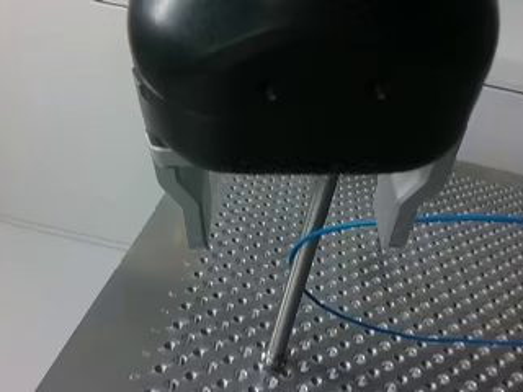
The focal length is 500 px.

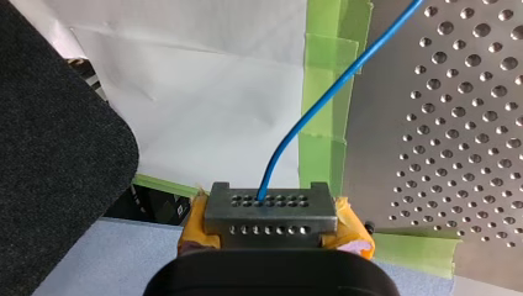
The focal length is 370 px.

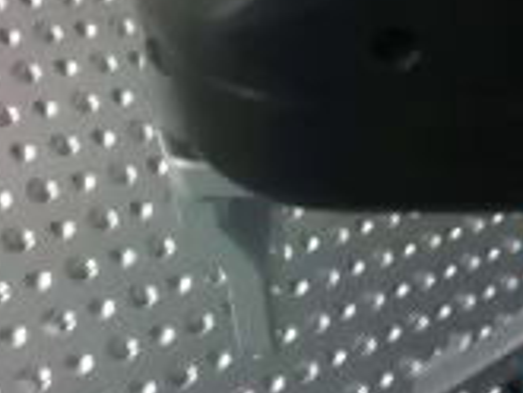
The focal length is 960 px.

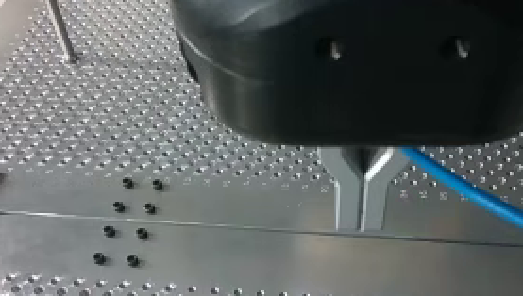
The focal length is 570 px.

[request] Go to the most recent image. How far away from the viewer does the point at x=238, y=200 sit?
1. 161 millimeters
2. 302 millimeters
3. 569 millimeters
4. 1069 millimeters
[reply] 3
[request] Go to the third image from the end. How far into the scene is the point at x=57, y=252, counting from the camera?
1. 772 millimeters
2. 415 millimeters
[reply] 2
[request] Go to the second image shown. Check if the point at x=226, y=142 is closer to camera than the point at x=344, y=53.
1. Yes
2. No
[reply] 2
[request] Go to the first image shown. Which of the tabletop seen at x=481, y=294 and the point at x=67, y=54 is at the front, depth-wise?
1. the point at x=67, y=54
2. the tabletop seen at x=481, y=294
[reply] 2
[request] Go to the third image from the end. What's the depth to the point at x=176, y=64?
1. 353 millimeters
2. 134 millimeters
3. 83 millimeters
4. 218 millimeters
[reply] 1
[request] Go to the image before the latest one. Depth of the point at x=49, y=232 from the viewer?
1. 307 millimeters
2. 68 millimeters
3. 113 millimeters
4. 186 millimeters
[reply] 1
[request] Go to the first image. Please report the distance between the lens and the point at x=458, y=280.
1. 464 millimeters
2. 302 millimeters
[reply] 1
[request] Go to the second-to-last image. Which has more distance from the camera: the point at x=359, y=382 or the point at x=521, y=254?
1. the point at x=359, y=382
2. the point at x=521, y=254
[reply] 2
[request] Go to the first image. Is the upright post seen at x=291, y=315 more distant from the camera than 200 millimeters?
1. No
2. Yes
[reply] 2
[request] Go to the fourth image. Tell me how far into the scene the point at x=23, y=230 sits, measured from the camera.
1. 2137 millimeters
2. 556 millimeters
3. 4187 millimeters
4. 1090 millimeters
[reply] 2
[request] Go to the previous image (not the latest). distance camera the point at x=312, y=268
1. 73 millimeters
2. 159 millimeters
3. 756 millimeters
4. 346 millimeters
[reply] 4
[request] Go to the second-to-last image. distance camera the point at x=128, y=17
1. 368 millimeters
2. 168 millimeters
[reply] 1
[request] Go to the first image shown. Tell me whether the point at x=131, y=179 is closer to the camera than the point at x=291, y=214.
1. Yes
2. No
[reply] 2
